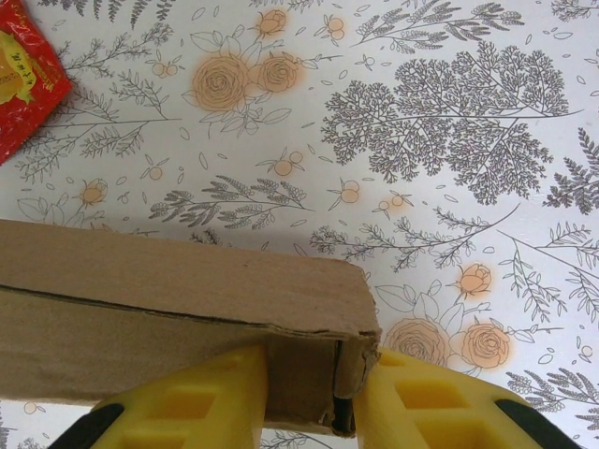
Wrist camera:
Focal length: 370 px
Q: Given the point at (576, 134) and the point at (125, 39), return the one farther from the camera.
A: The point at (125, 39).
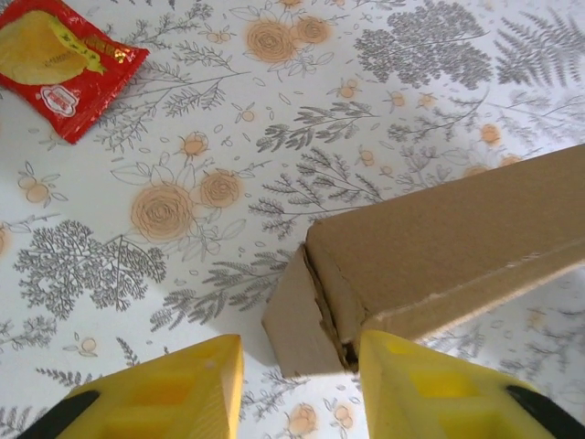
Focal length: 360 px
Q: Given the point at (282, 211) and the point at (333, 68), return the one farther from the camera.
A: The point at (333, 68).
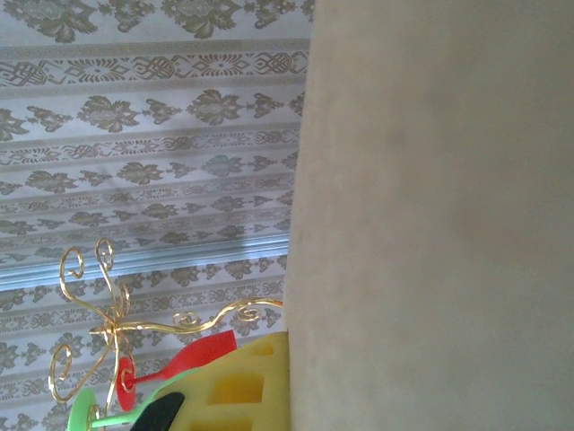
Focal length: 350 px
Q: Given the point at (30, 330) and the point at (215, 150), return the one farther from the camera.
A: The point at (30, 330).
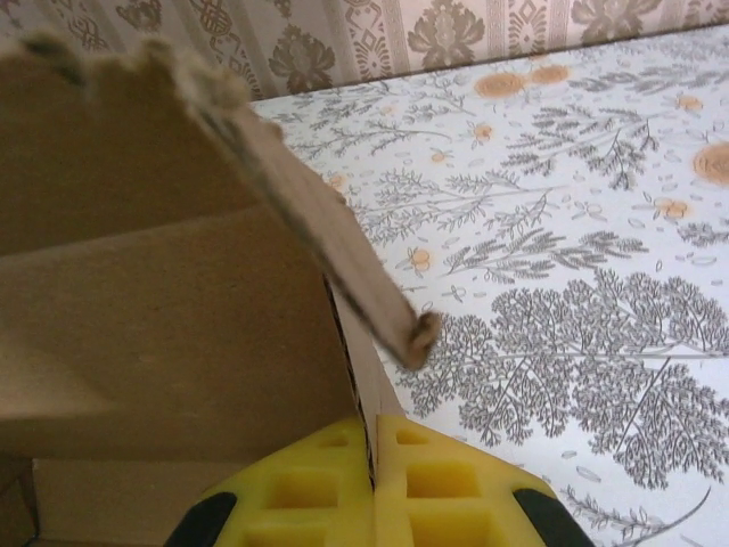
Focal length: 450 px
Q: Given the point at (557, 157) and the point at (505, 480), return the one farther from the camera.
A: The point at (557, 157).
